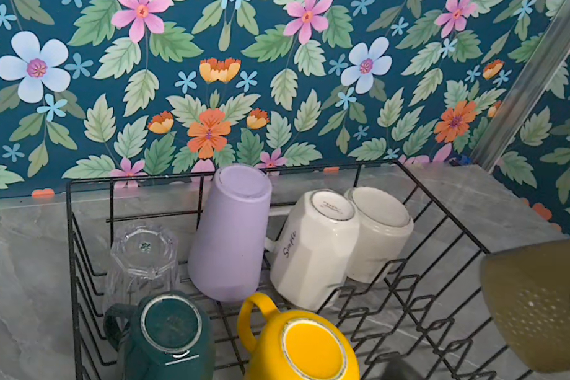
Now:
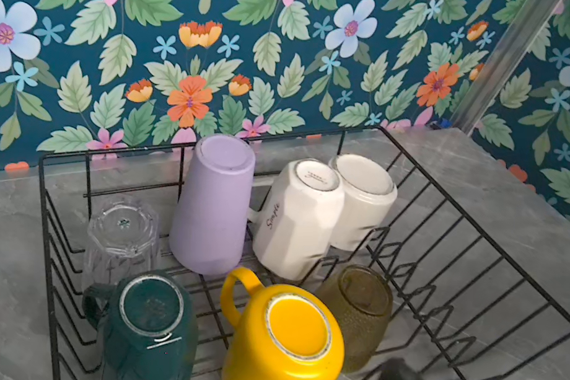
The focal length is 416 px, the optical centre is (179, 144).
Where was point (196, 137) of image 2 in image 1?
[214, 167]
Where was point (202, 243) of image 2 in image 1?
[220, 269]
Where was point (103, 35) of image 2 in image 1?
[128, 70]
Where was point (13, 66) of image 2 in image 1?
[44, 98]
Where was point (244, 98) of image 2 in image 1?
[262, 131]
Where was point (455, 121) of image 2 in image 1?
[474, 158]
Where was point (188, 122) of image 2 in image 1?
[207, 153]
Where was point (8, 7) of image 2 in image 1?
[42, 43]
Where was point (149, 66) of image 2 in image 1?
[171, 99]
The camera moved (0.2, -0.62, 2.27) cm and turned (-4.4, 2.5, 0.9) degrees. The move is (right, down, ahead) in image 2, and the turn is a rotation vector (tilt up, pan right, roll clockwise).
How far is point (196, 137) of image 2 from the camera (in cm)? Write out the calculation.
Match in image 1: (214, 167)
Lens distortion: small
With the camera's turn undone = (214, 167) rotated by (4.4, -2.5, -0.9) degrees = (196, 135)
Shift in y = 135 - 137 = -2 px, too small to triangulate
Estimated depth: about 65.8 cm
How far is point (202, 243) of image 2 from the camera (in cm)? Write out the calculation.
Match in image 1: (220, 269)
Lens distortion: small, but non-square pixels can throw off triangulation
Estimated depth: about 43.9 cm
